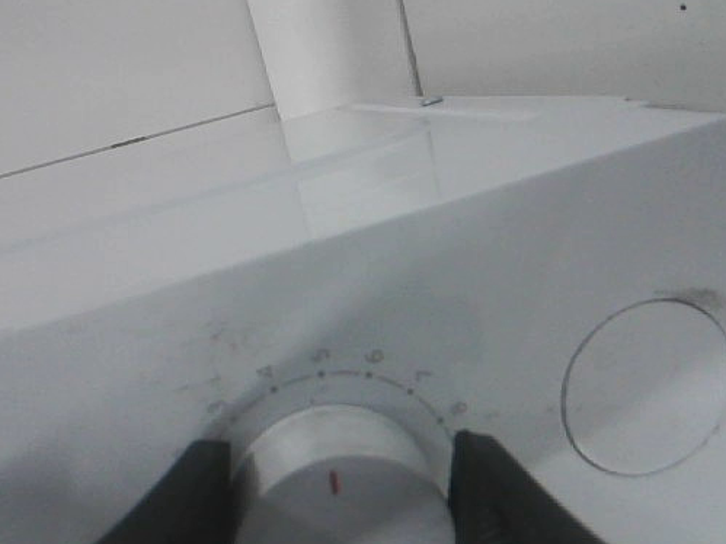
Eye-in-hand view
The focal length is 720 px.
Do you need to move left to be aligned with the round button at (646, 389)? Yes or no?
no
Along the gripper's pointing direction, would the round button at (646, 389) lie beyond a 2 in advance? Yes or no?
no
